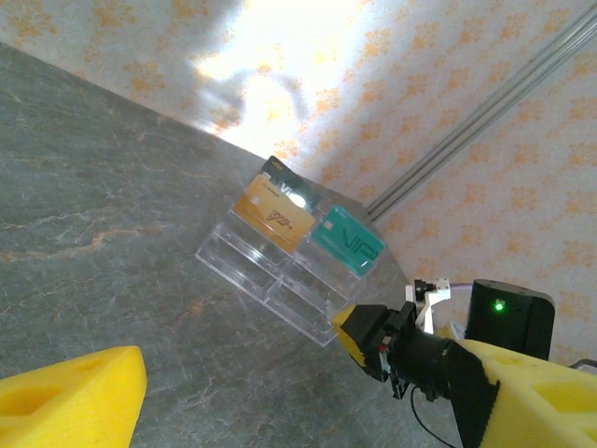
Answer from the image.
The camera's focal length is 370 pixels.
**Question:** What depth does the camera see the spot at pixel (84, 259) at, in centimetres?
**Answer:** 31.7

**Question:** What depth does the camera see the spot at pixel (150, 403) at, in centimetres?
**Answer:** 27.5

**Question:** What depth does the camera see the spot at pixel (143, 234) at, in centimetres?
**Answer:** 38.1

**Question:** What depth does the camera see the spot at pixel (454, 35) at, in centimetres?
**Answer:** 65.3

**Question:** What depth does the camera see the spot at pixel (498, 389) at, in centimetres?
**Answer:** 6.9

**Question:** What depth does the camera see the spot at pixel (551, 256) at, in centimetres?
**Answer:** 67.7

